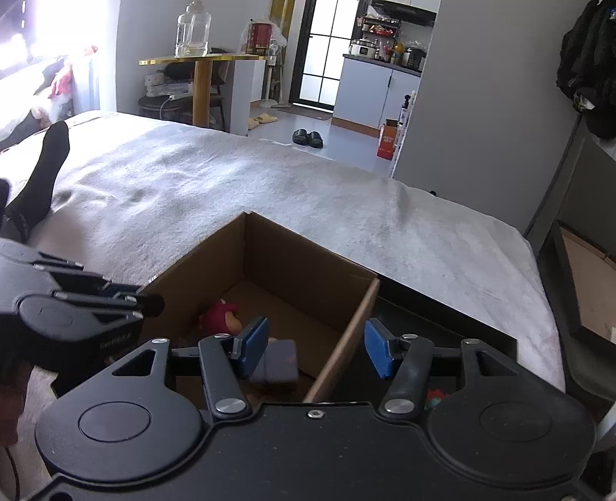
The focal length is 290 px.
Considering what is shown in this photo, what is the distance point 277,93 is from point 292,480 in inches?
135.78

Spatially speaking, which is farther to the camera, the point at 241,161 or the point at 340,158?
the point at 340,158

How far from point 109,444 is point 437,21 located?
1647mm

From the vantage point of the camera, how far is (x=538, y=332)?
0.338 metres

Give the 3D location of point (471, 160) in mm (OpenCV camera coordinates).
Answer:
(837, -500, 1322)

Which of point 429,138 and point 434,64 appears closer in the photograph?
point 434,64

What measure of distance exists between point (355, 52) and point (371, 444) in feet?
9.331

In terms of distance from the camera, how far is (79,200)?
0.416 meters

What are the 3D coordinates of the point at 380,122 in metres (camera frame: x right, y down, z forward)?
(0.611, -1.214, 2.430)

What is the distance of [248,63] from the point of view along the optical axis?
1.521m

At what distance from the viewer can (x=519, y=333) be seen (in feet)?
1.114

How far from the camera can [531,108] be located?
1010mm

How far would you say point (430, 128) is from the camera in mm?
1320

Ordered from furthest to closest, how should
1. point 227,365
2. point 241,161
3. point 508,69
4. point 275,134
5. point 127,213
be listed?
1. point 275,134
2. point 508,69
3. point 241,161
4. point 127,213
5. point 227,365

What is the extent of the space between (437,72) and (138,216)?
1439mm

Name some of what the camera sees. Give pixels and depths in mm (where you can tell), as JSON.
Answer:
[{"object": "sofa", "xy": [281, 360], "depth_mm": 221}, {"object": "black sock", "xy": [39, 177]}, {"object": "red figurine", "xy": [221, 316], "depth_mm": 250}, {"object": "box", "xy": [270, 270], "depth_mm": 306}]

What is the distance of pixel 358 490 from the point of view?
3.4 centimetres

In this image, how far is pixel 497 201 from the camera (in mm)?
1372
